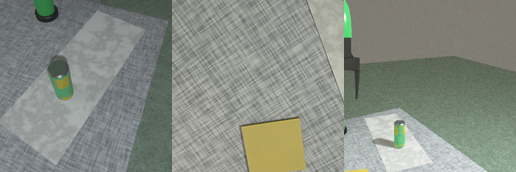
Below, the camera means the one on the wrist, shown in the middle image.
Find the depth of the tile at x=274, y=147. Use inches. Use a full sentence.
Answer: The tile at x=274, y=147 lies at roughly 17.2 in from the camera.
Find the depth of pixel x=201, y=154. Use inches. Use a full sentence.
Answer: Pixel x=201, y=154 lies at roughly 17.3 in from the camera.
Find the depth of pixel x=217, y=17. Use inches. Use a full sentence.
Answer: Pixel x=217, y=17 lies at roughly 14.9 in from the camera.
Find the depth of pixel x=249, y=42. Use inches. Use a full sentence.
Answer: Pixel x=249, y=42 lies at roughly 15.4 in from the camera.
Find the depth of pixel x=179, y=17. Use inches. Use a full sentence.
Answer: Pixel x=179, y=17 lies at roughly 14.8 in from the camera.
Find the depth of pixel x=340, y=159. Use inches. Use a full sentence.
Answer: Pixel x=340, y=159 lies at roughly 18.0 in from the camera.
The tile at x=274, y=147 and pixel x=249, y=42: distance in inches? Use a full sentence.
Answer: In the real scene, the tile at x=274, y=147 and pixel x=249, y=42 are separated by 6.7 in, point to point.
